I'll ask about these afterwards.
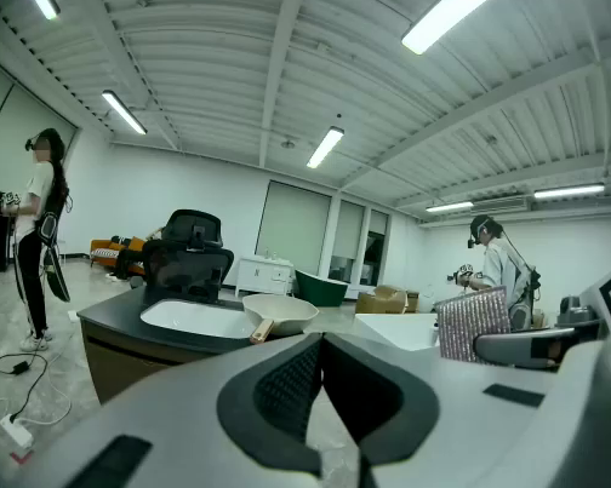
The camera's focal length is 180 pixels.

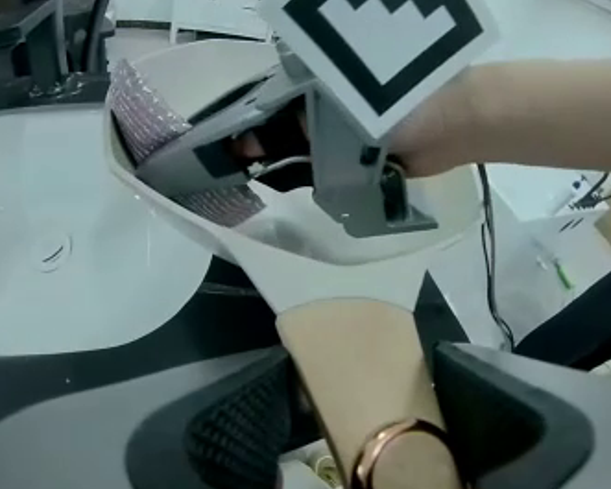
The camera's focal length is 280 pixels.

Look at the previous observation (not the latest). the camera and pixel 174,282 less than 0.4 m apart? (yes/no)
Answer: No
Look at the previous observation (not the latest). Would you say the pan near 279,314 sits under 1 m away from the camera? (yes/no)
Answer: Yes
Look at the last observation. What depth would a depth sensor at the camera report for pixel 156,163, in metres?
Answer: About 0.14 m.
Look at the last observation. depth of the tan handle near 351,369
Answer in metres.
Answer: Looks like 0.09 m.
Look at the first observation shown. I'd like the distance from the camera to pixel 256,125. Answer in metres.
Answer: Maybe 2.43 m.
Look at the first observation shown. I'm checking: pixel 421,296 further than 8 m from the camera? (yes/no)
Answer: No
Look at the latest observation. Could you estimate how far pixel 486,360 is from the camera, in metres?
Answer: It's 0.08 m away.
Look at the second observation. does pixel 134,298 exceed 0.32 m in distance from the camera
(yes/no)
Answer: No
